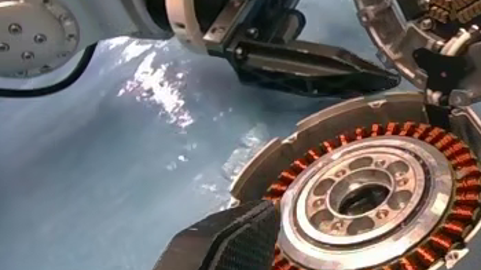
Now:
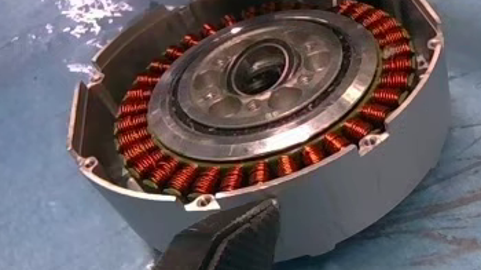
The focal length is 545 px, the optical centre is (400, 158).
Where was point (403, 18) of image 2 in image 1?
[469, 140]
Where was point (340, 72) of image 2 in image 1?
[423, 193]
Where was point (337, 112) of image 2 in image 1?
[424, 228]
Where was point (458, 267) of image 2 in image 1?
out of view
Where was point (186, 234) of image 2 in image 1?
on the gripper
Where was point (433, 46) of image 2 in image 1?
out of view
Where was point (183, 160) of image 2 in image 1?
out of view
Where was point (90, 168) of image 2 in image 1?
out of view
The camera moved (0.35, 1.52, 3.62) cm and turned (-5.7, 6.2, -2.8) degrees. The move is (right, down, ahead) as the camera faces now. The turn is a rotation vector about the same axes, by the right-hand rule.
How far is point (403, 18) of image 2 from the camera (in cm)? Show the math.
In image 1: (469, 140)
Lens distortion: small
With the camera's turn undone = (469, 140) rotated by (5.7, -6.2, 2.8) degrees = (412, 88)
Disparity in y = 88 - 18 = 70 px
Pixels from centre = 88 - 158 = -70 px
Depth = (focal length * move down - pixels from centre * move ahead) / disparity = (545 * 1.52 - (-70) * 3.62) / 70 = (828.4 - (-253.4)) / 70 = 1081.8 / 70 = 15.5 cm
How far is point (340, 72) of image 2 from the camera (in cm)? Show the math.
In image 1: (423, 193)
Lens distortion: small
With the camera's turn undone = (423, 193) rotated by (5.7, -6.2, 2.8) degrees = (364, 138)
Disparity in y = 138 - 72 = 66 px
Pixels from centre = 138 - 158 = -20 px
Depth = (focal length * move down - pixels from centre * move ahead) / disparity = (545 * 1.52 - (-20) * 3.62) / 66 = (828.4 - (-72.4)) / 66 = 900.8 / 66 = 13.6 cm
